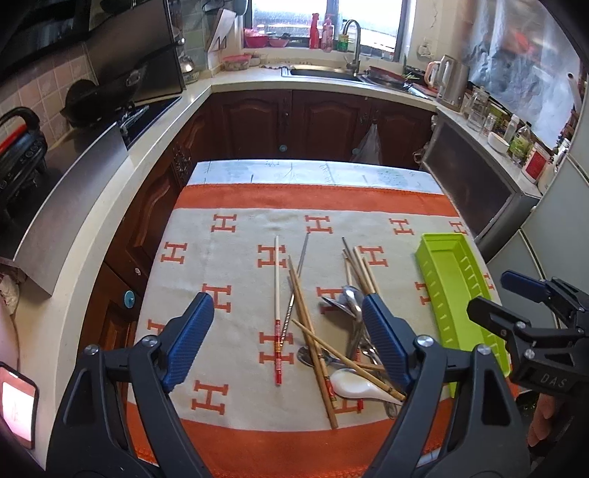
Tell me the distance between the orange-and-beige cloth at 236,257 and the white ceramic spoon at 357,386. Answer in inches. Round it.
11 inches.

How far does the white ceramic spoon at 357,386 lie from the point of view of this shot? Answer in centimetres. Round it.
22 centimetres.

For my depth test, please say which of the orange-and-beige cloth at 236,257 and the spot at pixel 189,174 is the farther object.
The spot at pixel 189,174.

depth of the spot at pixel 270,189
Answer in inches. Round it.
19 inches.

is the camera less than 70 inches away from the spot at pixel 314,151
Yep.

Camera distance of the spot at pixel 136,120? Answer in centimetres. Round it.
54 centimetres.

